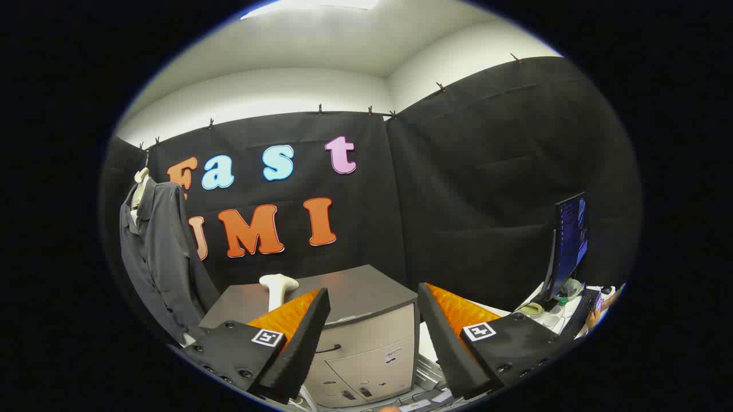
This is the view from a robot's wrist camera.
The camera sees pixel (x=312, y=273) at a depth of 0.763m.
